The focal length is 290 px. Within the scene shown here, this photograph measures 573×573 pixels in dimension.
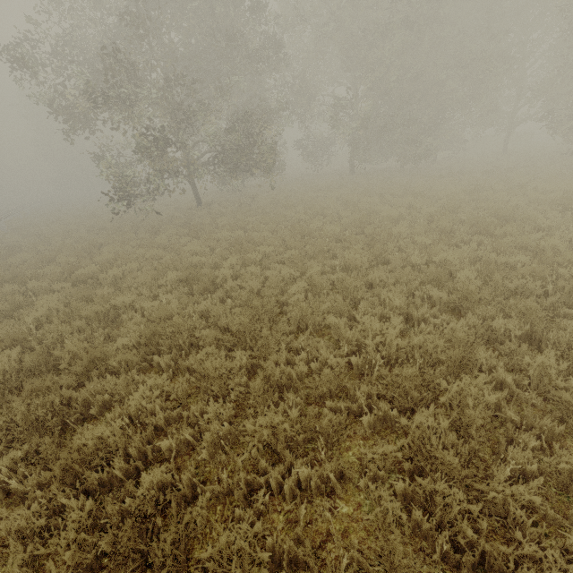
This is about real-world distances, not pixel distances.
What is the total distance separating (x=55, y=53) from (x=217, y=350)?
21.6 m

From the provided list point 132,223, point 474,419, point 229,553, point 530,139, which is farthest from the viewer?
point 530,139

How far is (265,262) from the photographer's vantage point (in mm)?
9055

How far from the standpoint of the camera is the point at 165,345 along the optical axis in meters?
5.62

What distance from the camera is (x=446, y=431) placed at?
3178 mm

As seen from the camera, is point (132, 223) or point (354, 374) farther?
point (132, 223)

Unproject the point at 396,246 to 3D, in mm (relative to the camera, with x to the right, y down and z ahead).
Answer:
(3436, -1248, 8977)

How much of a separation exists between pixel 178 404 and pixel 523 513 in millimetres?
4182

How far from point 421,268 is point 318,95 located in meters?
20.5

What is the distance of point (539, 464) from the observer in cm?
297

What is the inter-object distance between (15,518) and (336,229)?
33.3 ft

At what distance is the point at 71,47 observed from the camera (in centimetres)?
1585

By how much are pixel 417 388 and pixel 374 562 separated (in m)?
1.93

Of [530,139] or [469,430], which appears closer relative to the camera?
[469,430]

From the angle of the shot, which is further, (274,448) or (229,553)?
(274,448)

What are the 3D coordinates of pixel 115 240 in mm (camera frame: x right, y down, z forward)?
(-8586, -2321, 14422)

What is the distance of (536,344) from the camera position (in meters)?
4.55

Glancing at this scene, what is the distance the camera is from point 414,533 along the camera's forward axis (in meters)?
2.71

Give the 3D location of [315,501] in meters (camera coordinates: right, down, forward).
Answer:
(0.30, 2.19, 2.92)

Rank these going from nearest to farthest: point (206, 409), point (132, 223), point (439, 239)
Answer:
point (206, 409), point (439, 239), point (132, 223)

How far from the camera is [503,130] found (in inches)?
1078

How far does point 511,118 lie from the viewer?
23.9m

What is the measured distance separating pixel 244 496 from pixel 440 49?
1055 inches
